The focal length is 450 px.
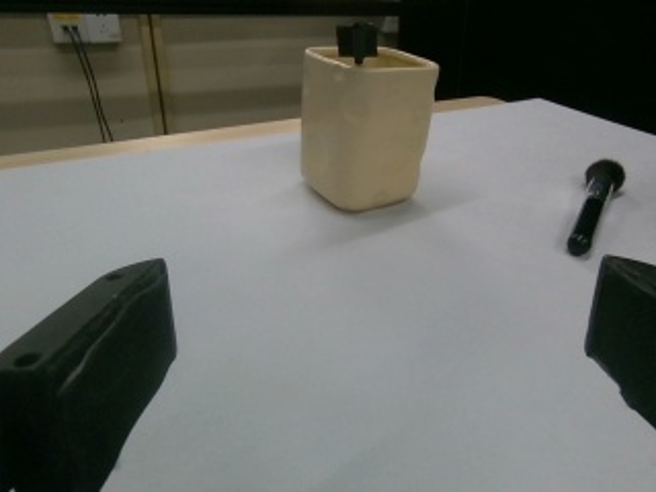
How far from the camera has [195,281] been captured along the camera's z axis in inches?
10.54

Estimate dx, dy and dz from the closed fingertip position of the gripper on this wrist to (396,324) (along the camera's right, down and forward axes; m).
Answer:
(0.026, 0.036, 0.133)

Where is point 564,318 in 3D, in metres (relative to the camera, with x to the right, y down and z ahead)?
(0.140, 0.043, 0.259)

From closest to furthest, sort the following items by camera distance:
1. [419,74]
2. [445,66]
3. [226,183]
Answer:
1. [419,74]
2. [226,183]
3. [445,66]

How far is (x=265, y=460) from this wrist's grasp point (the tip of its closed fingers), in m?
0.106

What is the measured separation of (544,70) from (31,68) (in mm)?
1389

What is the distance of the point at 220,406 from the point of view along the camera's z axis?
0.641 feet

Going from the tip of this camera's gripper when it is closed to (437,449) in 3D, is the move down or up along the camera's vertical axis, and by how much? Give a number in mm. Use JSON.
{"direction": "down", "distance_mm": 78}

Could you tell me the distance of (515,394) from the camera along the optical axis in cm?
21.0

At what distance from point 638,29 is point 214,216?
1.117m

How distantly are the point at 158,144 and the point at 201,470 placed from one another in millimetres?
407

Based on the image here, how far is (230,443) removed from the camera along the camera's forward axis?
181 mm

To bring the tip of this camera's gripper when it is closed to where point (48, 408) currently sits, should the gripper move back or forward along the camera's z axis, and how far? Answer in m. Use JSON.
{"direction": "back", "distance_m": 0.055}

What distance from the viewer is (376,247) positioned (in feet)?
1.022

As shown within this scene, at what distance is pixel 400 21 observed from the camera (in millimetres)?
1359

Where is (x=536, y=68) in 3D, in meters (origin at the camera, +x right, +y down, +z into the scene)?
(0.593, -0.506, 1.249)

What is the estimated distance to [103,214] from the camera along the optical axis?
0.325 metres

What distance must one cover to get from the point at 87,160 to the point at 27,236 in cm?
12.5

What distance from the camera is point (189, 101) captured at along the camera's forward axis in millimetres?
1487

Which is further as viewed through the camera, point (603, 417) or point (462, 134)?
point (462, 134)

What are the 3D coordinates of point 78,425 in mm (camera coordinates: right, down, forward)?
(-35, 25, 62)

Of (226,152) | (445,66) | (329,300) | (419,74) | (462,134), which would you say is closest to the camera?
(329,300)

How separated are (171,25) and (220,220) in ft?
4.161

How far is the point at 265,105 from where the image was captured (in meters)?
1.649

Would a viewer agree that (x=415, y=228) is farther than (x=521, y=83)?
No

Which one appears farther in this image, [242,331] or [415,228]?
[415,228]

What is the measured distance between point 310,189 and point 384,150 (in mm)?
83
